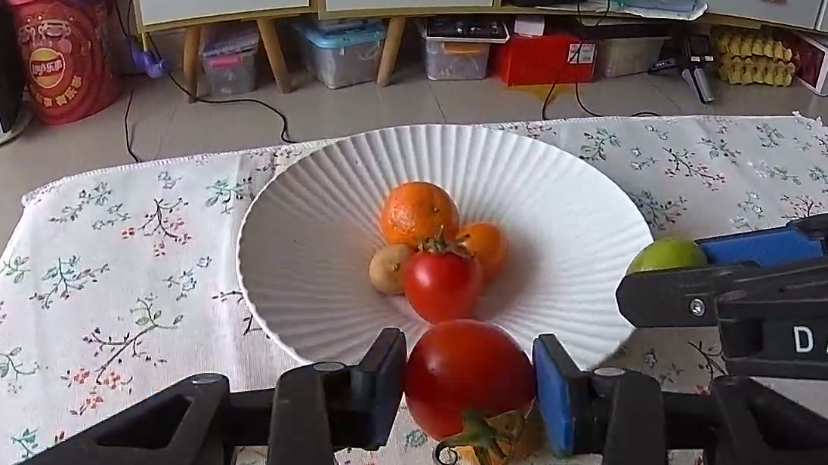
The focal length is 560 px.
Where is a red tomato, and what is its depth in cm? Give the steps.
Pixel: (461, 367)
Edge pixels: (448, 321), (480, 415)
Size in pixels = √((480 − 448)² + (415 − 321)²) = 99 px
Actual size ≈ 2.7 cm
Distance from the camera = focal length × actual size ÷ size in pixels = 560 × 2.7 ÷ 99 = 15.3 cm
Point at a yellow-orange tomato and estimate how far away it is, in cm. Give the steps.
Pixel: (478, 234)
Edge pixels: (471, 224), (503, 267)
Size in pixels = √((503 − 471)² + (267 − 224)²) = 54 px
Actual size ≈ 2.8 cm
Distance from the camera = focal length × actual size ÷ size in pixels = 560 × 2.8 ÷ 54 = 29.0 cm
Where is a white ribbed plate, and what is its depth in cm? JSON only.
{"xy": [310, 238], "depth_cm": 29.2}
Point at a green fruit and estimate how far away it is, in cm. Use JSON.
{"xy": [663, 255], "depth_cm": 18.3}
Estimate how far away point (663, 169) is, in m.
0.43
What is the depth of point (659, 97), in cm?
132.1
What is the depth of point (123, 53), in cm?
112.2
